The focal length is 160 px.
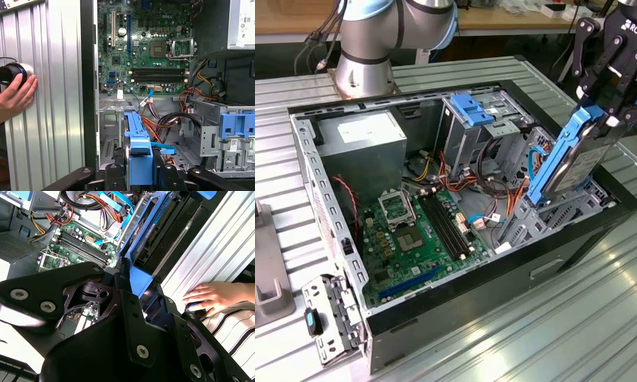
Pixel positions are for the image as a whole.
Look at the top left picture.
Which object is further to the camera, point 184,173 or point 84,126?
point 84,126

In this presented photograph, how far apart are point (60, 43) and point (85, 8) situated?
206 millimetres

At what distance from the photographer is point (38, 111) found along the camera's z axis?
1.448 feet

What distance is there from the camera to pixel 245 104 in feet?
1.166

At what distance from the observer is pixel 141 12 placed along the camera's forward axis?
1.322 ft

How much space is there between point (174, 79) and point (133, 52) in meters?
0.131

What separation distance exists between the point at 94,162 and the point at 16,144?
1.013ft

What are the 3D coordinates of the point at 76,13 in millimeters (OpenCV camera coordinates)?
(-134, -222, 414)

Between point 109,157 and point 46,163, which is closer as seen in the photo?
point 109,157

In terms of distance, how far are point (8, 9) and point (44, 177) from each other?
474 millimetres

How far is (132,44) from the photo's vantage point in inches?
16.17

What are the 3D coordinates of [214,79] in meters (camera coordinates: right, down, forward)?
(0.244, -0.052, 0.440)

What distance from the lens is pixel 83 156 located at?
0.459m

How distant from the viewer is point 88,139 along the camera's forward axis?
27.4cm

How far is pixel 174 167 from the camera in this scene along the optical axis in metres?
0.108

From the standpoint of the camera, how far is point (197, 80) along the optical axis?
437 mm

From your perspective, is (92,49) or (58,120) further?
(58,120)
